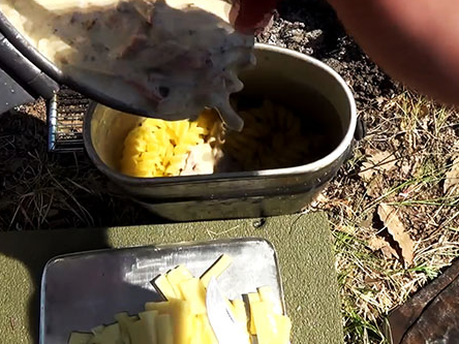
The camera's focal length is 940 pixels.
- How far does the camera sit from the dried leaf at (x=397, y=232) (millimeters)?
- Estimated at 643 mm.
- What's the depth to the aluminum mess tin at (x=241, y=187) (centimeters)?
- Depth: 56.4 cm.
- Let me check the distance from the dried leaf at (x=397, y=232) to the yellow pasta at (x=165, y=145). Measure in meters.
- Around 0.171 m.
